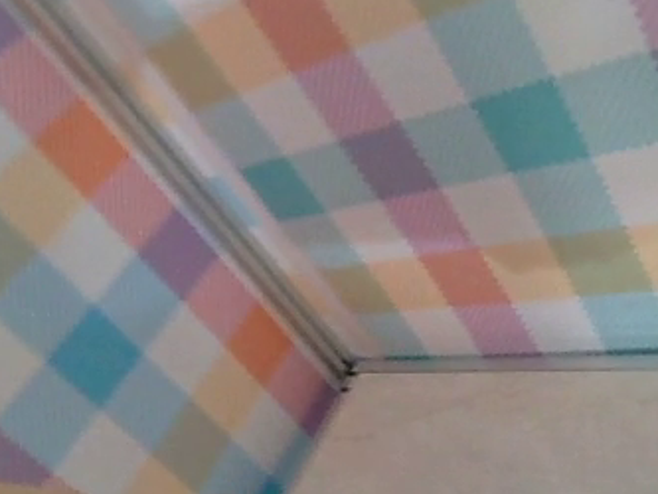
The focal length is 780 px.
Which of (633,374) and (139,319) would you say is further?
(139,319)

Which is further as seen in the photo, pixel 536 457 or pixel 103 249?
pixel 103 249

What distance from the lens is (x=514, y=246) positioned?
2.733 ft

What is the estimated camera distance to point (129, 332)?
952 millimetres

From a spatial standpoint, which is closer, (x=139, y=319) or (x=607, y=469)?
(x=607, y=469)

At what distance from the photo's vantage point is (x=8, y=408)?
0.838 m

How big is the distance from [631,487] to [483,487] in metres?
0.165

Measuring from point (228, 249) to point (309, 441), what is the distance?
309 mm

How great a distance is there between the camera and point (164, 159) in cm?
100.3

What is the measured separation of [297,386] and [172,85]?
458mm

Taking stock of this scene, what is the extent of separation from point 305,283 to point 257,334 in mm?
98

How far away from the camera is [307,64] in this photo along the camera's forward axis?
2.636 ft

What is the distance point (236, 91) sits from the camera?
2.906 ft

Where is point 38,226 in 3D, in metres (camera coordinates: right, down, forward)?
(-0.322, -0.022, 0.889)

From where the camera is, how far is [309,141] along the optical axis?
881 millimetres

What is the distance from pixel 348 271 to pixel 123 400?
1.059ft

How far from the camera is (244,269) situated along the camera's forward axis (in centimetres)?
108.0

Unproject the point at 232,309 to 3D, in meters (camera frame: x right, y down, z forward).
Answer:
(-0.131, 0.086, 1.067)

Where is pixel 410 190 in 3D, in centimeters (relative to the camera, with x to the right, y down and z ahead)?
(9.0, -6.1, 85.9)

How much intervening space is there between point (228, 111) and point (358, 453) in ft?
1.473

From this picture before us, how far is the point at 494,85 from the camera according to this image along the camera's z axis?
70.7cm
